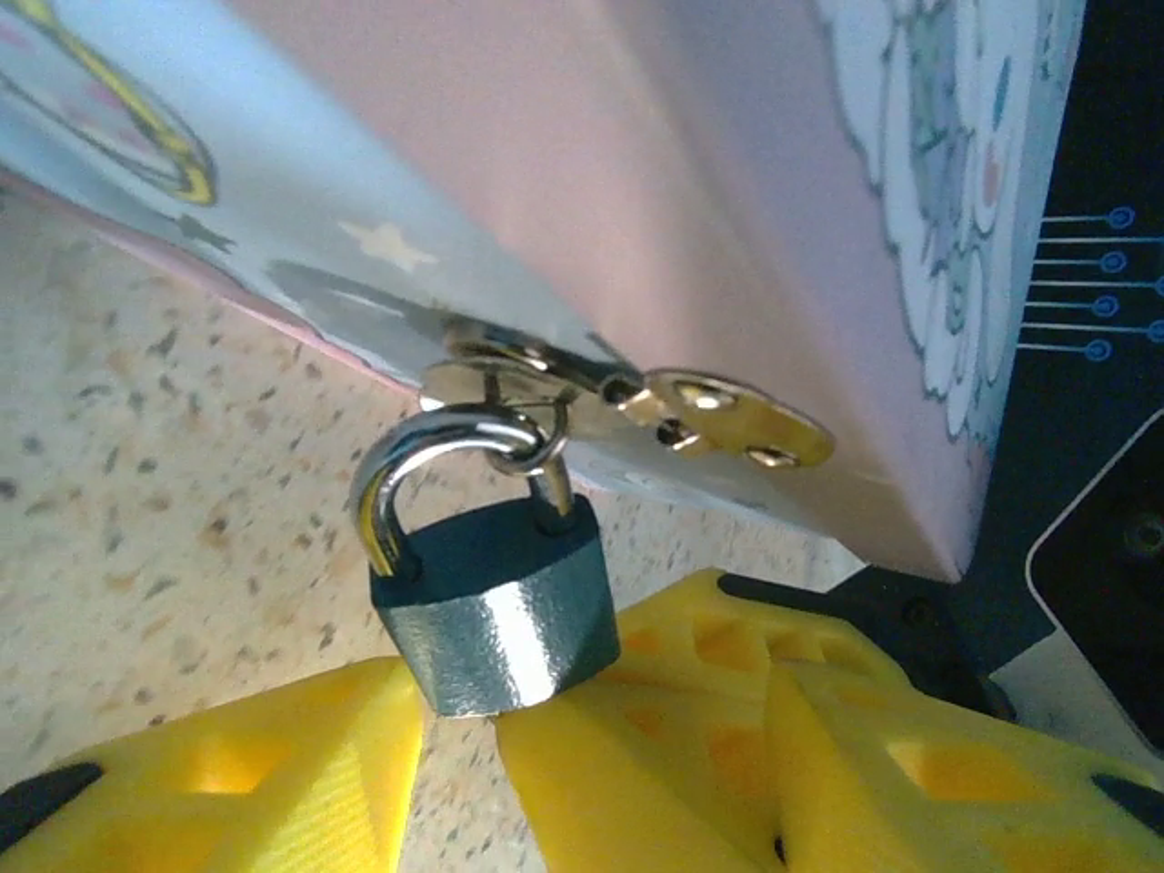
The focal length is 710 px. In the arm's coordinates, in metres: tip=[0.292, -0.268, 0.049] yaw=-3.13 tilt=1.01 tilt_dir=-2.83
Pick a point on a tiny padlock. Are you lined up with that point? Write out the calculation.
Tiny padlock: pixel (491, 599)
Where the gripper would land if lowered straight down: (591, 695)
Offset right in the image ≈ -0.019 m
Offset up in the image ≈ 0.020 m
Image right, in the arm's axes = (cos(yaw), sin(yaw)) = (cos(-3.13), sin(-3.13)) = (-1.000, -0.012)
Image up, in the arm's axes = (-sin(yaw), cos(yaw)) = (0.012, -1.000)
Move = offset right × image right + offset up × image up = -0.019 × (-1.000, -0.012) + 0.020 × (0.012, -1.000) = (0.019, -0.020) m
Goal = tip + move = (0.292, -0.268) + (0.019, -0.020) = (0.311, -0.288) m
Length of the move = √(0.019² + (-0.020)²) = 0.028 m
Lined up (within 0.02 m)? 0.028 ≥ 0.02, so no
